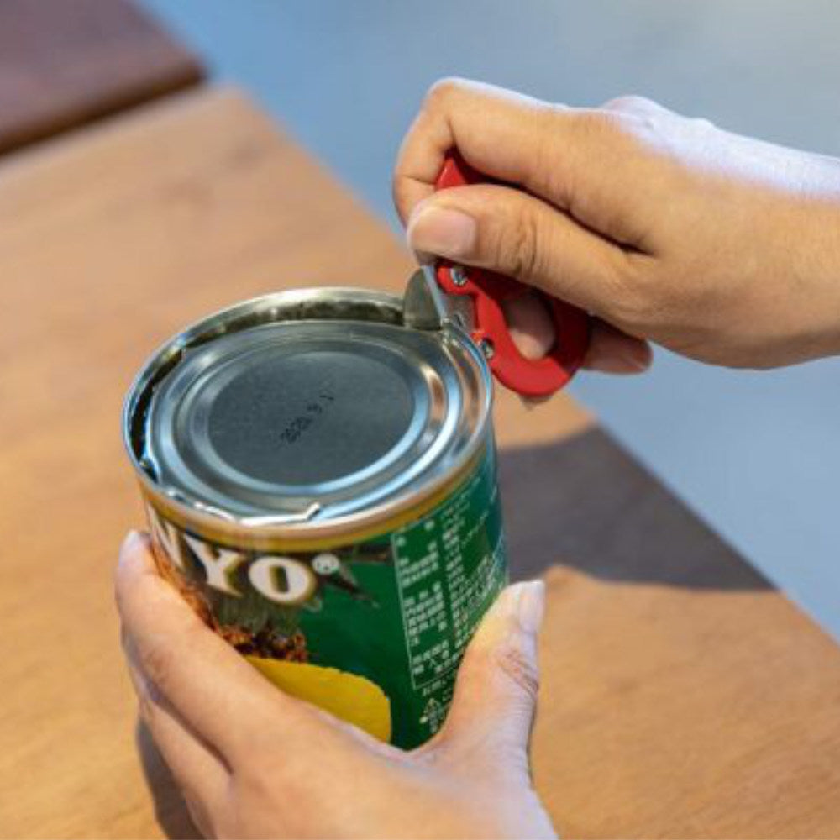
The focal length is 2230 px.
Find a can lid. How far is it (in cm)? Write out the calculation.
Position in the image: (306, 407)
Edges: (129, 427), (487, 387)
Size in pixels = √((487 − 129)² + (427 − 387)²) = 360 px
Physical size ≈ 8.4 cm
Depth = focal length × physical size ÷ size in pixels = 2230 × 8.4 ÷ 360 = 52.0 cm
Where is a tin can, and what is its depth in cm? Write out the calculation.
Position in the image: (328, 497)
Edges: (244, 302), (429, 736)
Size in pixels = √((429 − 244)² + (736 − 302)²) = 472 px
Physical size ≈ 10.8 cm
Depth = focal length × physical size ÷ size in pixels = 2230 × 10.8 ÷ 472 = 51.0 cm
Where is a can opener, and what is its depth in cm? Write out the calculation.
Position in the image: (487, 312)
Edges: (435, 184), (561, 387)
Size in pixels = √((561 − 435)² + (387 − 184)²) = 239 px
Physical size ≈ 6.2 cm
Depth = focal length × physical size ÷ size in pixels = 2230 × 6.2 ÷ 239 = 57.8 cm
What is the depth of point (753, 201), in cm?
57.2
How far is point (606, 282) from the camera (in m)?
0.575
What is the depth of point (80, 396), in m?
0.691
